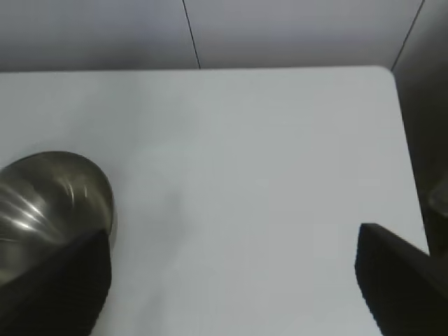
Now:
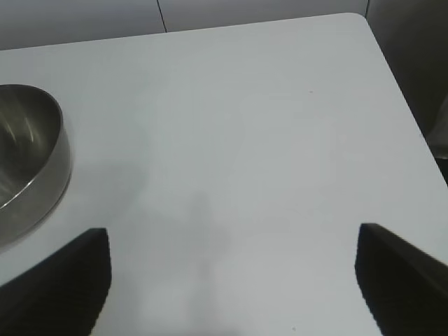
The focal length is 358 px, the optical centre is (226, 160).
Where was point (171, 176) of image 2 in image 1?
[197, 249]
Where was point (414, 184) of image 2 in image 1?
hidden
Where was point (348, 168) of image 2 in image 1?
[349, 262]
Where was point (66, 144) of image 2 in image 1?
[109, 218]
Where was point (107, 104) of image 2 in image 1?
[141, 159]
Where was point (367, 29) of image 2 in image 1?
[392, 91]
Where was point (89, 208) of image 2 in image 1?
[128, 275]
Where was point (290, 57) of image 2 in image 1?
[313, 119]
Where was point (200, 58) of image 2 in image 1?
[228, 110]
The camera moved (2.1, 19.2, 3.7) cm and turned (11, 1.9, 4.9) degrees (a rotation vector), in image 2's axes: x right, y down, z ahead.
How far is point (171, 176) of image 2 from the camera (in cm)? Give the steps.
Match in image 1: (197, 249)
Lens distortion: small
Without the rotation = (197, 249) rotated by (-11, -1.9, -4.9) degrees = (194, 330)
Shift in y = 330 - 176 = 154 px
Pixels from centre = 330 - 160 = 170 px
Depth = (focal length · move down - pixels from centre · move ahead) / shift = (358 · 19.2 - 170 · 3.7) / 154 = (6873.6 - 629) / 154 = 6244.6 / 154 = 40.5 cm
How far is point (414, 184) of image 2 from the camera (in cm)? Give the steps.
Match in image 1: hidden, so can't triangulate
Depth ≈ 37.3 cm
